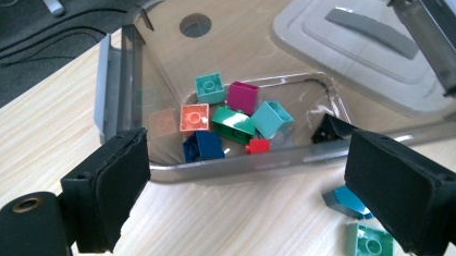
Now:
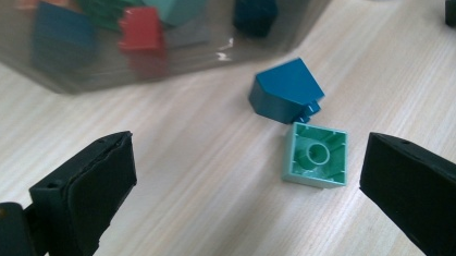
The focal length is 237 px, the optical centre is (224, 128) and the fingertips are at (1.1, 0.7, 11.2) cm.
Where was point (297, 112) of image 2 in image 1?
[358, 215]
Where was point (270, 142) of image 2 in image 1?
[338, 228]
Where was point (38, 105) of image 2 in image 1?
[186, 189]
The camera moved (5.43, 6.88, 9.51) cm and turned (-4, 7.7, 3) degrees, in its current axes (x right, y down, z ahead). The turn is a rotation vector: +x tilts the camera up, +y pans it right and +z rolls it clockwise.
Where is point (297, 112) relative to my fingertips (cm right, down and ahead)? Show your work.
In image 1: (358, 215)
Lens distortion: small
Without the rotation = (358, 215) rotated by (4, -7.7, -3) degrees = (320, 186)
Parallax in y = 186 - 112 = 74 px
Pixels from centre = 186 - 128 = 58 px
Depth = (focal length · move down - pixels from centre · move ahead) / parallax = (237 · 6.88 - 58 · 9.51) / 74 = (1630.56 - 551.58) / 74 = 1078.98 / 74 = 14.6 cm
Right of the camera = (x - centre x) · depth / focal length = (297 - 224) · 14.6 / 237 = 4.5 cm
Down from the camera = (y - centre y) · depth / focal length = (112 - 128) · 14.6 / 237 = -1.0 cm
From the fingertips = (right, down, depth) - fingertips = (4.5, -1.0, 14.6) - (1.1, 0.7, 11.2) = (3.4, -1.7, 3.4) cm
If I closed now, would that point be between the fingertips? no
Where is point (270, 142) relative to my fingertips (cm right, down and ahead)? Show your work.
In image 1: (338, 228)
Lens distortion: small
Without the rotation = (338, 228) rotated by (4, -7.7, -3) degrees = (303, 200)
Parallax in y = 200 - 142 = 58 px
Pixels from centre = 200 - 128 = 72 px
Depth = (focal length · move down - pixels from centre · move ahead) / parallax = (237 · 6.88 - 72 · 9.51) / 58 = (1630.56 - 684.72) / 58 = 945.84 / 58 = 16.3 cm
Right of the camera = (x - centre x) · depth / focal length = (270 - 224) · 16.3 / 237 = 3.2 cm
Down from the camera = (y - centre y) · depth / focal length = (142 - 128) · 16.3 / 237 = 1.0 cm
From the fingertips = (right, down, depth) - fingertips = (3.2, 1.0, 16.3) - (1.1, 0.7, 11.2) = (2.1, 0.3, 5.1) cm
If I closed now, would that point be between the fingertips? no
